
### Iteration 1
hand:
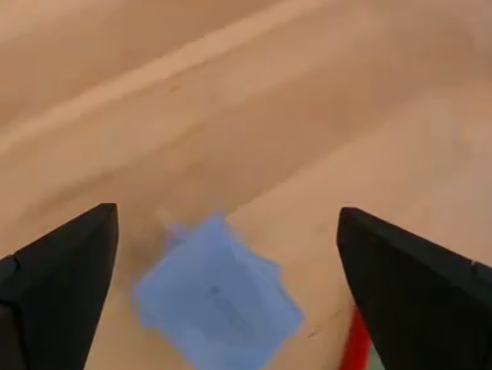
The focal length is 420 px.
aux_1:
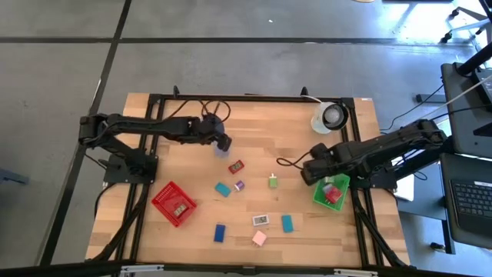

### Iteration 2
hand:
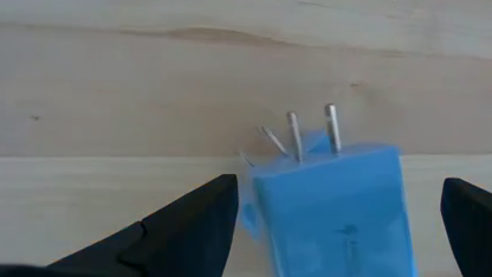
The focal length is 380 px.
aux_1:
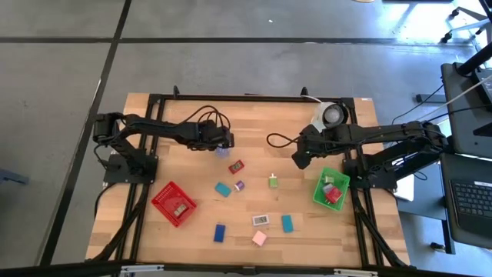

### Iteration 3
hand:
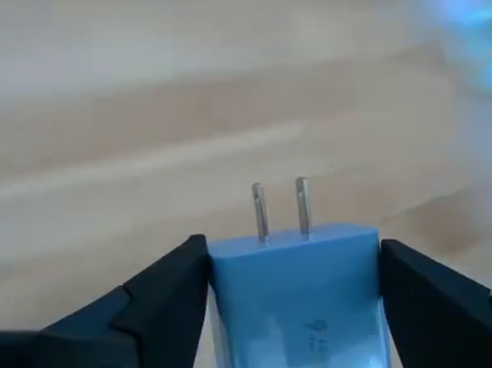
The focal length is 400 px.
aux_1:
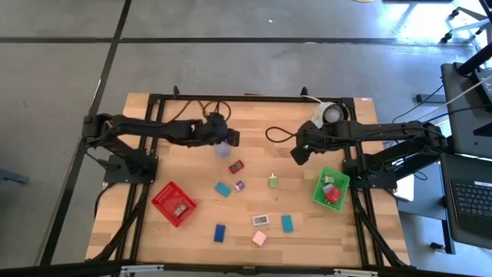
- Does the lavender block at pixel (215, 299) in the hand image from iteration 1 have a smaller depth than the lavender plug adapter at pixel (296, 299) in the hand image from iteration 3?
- No
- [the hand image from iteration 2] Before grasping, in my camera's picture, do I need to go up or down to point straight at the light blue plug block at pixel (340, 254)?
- Down
